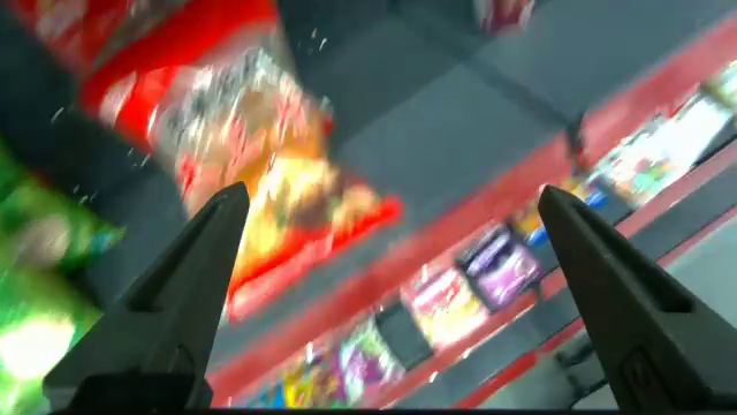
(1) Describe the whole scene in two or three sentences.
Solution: A blurry, tilted view looks down on a dark surface where shiny red-and-orange and green packages lie. A red strip runs diagonally across the view, with a row of small colorful items along it. Two dark gripper fingers reach in from the lower left and lower right.
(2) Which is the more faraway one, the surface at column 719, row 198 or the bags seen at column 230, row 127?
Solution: Farther: the surface at column 719, row 198
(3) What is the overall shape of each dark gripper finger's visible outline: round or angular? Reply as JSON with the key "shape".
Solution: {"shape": "angular"}
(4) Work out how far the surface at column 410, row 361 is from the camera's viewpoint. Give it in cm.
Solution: Maybe 66.5 centimetres.
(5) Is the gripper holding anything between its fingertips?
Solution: No, nothing is gripped.
